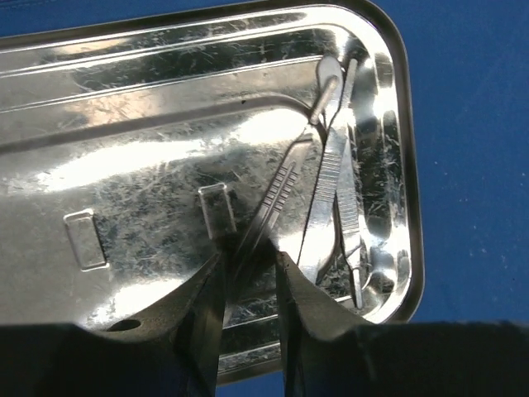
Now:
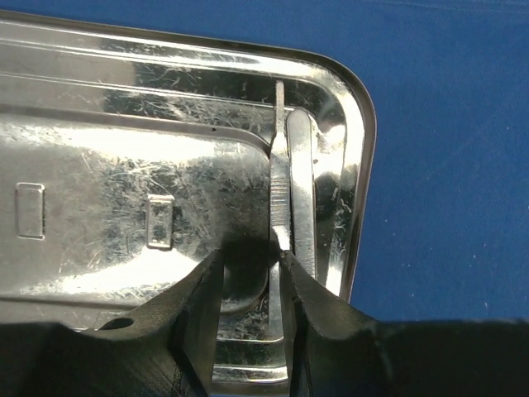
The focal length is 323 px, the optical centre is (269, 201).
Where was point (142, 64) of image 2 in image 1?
[154, 55]
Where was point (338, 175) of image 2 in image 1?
[378, 112]
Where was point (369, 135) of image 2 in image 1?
[398, 61]
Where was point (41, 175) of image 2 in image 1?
[86, 201]
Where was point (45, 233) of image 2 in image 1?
[108, 258]
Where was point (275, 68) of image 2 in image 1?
[289, 21]
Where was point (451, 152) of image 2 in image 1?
[477, 57]
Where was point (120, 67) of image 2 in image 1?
[132, 66]
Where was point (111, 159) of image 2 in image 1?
[151, 163]
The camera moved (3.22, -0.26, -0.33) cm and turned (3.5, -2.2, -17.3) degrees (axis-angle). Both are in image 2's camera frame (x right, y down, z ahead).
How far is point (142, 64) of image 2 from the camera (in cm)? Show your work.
In image 1: (154, 55)
Lens distortion: small
Without the rotation = (154, 55) rotated by (-3.5, 2.2, 17.3) degrees = (214, 55)
Disparity in x = 214 - 142 = 72 px
Pixels from centre = 214 - 269 = -55 px
Depth = (focal length * move right - pixels from centre * move ahead) / disparity = (323 * 3.22 - (-55) * (-0.33)) / 72 = (1040.06 - 18.15) / 72 = 1021.91 / 72 = 14.2 cm
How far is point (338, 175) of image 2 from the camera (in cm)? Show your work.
In image 1: (378, 112)
Lens distortion: small
Without the rotation = (378, 112) rotated by (-3.5, 2.2, 17.3) degrees = (409, 170)
Disparity in x = 409 - 338 = 71 px
Pixels from centre = 409 - 269 = 140 px
Depth = (focal length * move right - pixels from centre * move ahead) / disparity = (323 * 3.22 - 140 * (-0.33)) / 71 = (1040.06 - (-46.2)) / 71 = 1086.26 / 71 = 15.3 cm
